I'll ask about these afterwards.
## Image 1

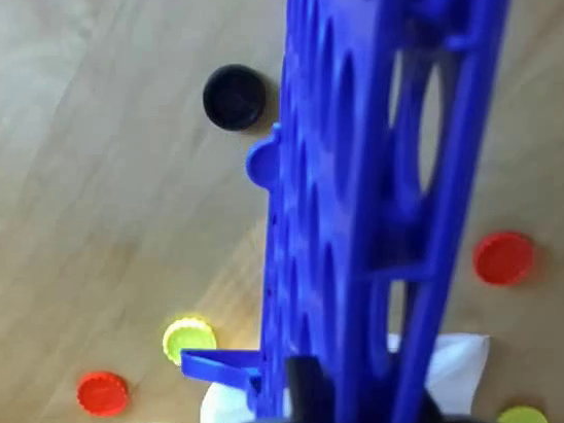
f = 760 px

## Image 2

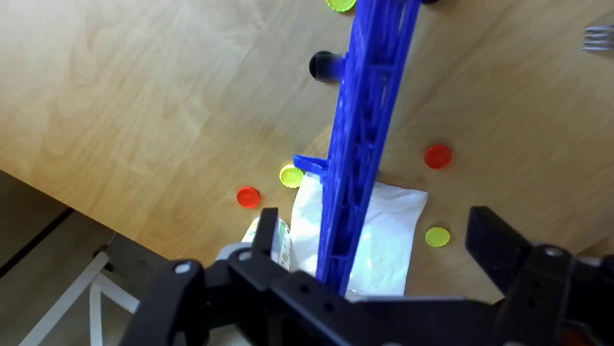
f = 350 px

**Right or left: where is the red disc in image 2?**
Right.

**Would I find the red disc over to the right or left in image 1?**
Right.

